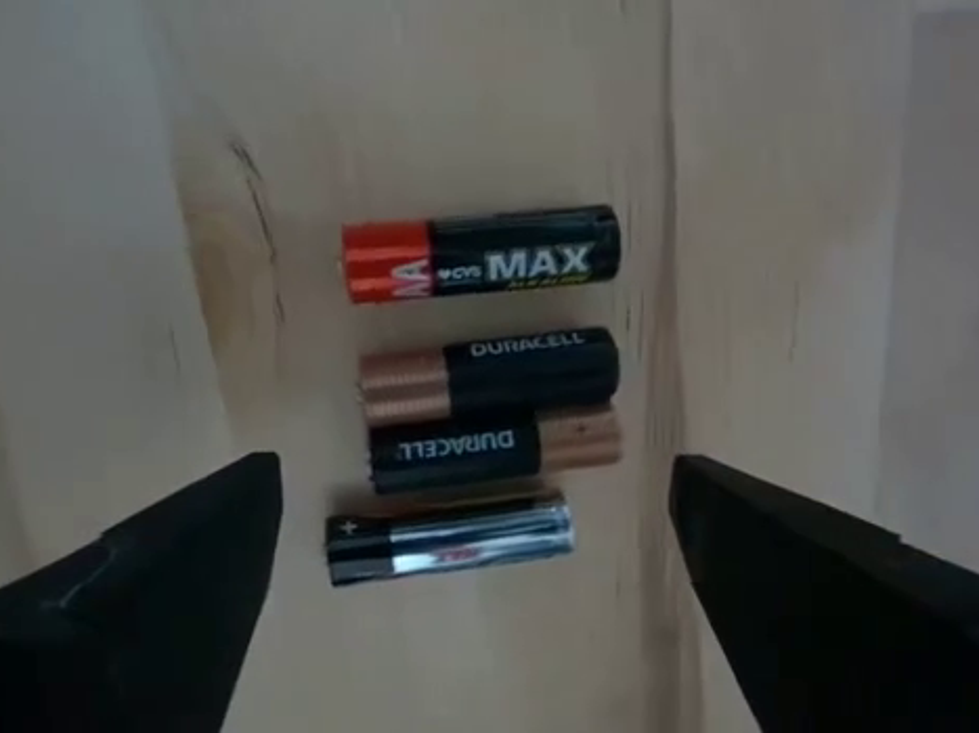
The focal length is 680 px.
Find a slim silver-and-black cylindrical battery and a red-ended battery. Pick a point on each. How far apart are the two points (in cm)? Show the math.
Slim silver-and-black cylindrical battery: pixel (514, 530), depth ≈ 13.7 cm
Red-ended battery: pixel (550, 248), depth ≈ 12.0 cm
Gap across the image ≈ 5.4 cm
Depth gap = 13.7 - 12.0 = 1.7 cm
Distance = √(gap across the image² + depth gap²) = √(5.4² + 1.7²) = 5.7 cm
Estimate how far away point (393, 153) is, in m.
0.12
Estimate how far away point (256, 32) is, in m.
0.12
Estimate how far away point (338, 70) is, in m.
0.12
